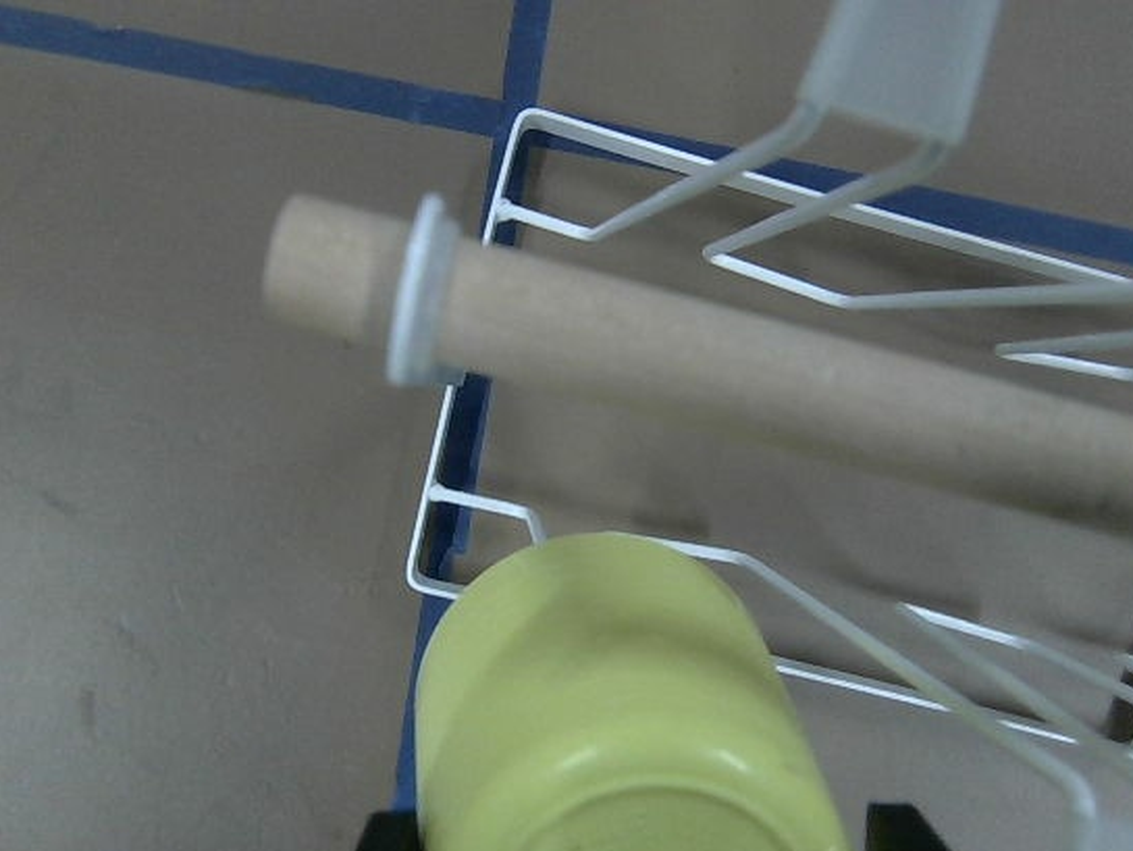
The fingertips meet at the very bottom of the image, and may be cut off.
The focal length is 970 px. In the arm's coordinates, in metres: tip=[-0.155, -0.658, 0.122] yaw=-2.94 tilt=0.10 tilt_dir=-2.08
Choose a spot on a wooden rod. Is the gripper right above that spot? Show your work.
Wooden rod: at (772, 385)
Going straight down, the gripper lands at: (638, 847)
Error right in the image ≈ 0.007 m
Error up in the image ≈ 0.071 m
Image right, in the arm's axes = (cos(yaw), sin(yaw)) = (cos(-2.94), sin(-2.94)) = (-0.980, -0.200)
Image up, in the arm's axes = (-sin(yaw), cos(yaw)) = (0.200, -0.980)
Move = error right × image right + error up × image up = 0.007 × (-0.980, -0.200) + 0.071 × (0.200, -0.980) = (0.007, -0.071) m
Goal = tip + move = (-0.155, -0.658) + (0.007, -0.071) = (-0.148, -0.729) m
Distance to move = √(0.007² + (-0.071)²) = 0.071 m
Lined up (within 0.02 m)? 0.071 ≥ 0.02, so no
